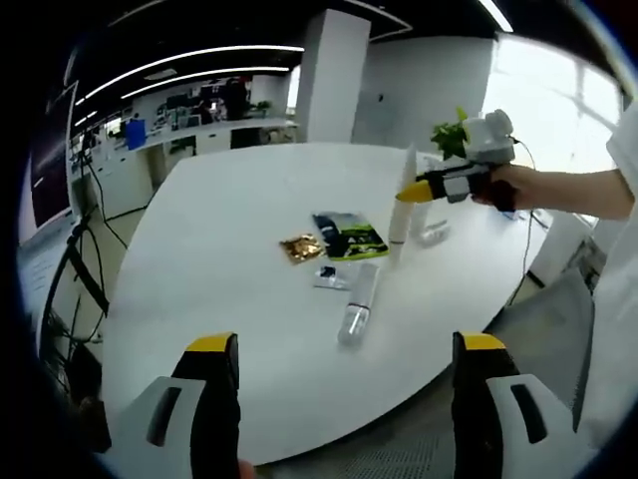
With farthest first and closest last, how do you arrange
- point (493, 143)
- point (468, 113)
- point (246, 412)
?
1. point (468, 113)
2. point (493, 143)
3. point (246, 412)

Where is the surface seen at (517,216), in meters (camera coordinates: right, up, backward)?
(0.807, 0.133, -0.690)

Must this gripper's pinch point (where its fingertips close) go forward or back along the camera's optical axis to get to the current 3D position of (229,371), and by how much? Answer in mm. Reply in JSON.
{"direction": "back", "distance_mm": 55}

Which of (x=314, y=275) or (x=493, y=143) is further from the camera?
(x=314, y=275)

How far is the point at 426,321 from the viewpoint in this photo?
0.869 ft

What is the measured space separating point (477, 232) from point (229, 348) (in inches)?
24.56

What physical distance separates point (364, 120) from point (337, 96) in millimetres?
913

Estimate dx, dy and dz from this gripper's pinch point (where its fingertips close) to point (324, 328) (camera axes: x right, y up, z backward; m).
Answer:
(-0.015, -0.051, -0.119)

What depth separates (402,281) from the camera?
1.062 feet

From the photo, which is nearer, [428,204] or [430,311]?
[430,311]

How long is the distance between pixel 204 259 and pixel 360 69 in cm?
310.4

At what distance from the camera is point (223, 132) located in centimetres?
178.1

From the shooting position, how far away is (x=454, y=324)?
26.1 centimetres

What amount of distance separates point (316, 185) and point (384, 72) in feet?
10.631

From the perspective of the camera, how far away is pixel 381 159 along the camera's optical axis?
39.21 inches

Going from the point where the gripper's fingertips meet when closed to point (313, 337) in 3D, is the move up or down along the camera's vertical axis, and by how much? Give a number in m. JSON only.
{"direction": "down", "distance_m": 0.058}

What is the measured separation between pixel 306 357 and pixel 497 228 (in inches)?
27.61

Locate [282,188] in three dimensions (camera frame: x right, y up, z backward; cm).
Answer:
(-15.6, 15.9, -55.5)

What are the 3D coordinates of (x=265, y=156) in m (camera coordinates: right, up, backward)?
(-0.321, 0.390, -0.825)

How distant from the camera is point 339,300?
0.925 feet

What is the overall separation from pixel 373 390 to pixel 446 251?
0.327 metres

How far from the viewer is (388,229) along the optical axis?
44.7 cm

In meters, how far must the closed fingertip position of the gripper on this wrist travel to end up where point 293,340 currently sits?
0.126

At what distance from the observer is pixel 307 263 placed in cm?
33.2

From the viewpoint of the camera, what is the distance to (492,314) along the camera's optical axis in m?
0.277

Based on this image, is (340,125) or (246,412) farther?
(340,125)

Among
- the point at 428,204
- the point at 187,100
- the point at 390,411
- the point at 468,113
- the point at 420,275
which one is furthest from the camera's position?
the point at 187,100
